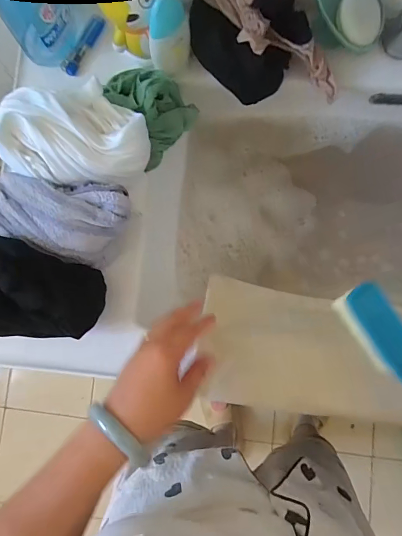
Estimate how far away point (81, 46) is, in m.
0.480
